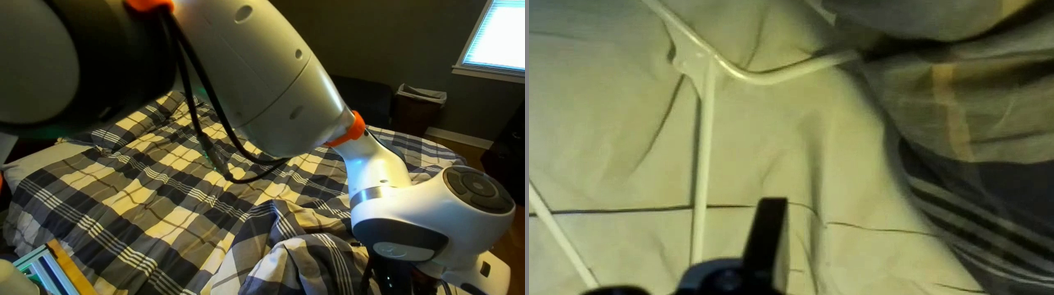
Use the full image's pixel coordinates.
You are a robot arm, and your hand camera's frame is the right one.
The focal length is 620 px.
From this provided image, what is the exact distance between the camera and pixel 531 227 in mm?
382

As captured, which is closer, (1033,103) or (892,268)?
(1033,103)

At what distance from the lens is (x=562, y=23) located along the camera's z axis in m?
0.322

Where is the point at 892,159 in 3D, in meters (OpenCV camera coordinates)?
(0.063, 0.007, 0.380)

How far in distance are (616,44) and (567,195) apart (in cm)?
10.1

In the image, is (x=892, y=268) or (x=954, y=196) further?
(x=892, y=268)

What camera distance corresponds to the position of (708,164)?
372 mm

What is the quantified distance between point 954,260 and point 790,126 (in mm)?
162

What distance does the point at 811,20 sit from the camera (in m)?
0.330

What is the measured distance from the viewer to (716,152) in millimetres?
369

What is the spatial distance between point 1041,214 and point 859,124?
0.120 meters

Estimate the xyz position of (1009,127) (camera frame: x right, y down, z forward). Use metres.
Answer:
(0.094, -0.008, 0.261)

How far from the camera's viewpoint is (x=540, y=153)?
359 mm

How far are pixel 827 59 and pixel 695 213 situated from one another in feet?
0.426

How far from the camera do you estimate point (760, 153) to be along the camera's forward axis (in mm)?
371

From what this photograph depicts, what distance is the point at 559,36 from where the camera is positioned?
32.5 centimetres

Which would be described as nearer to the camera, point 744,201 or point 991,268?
point 991,268
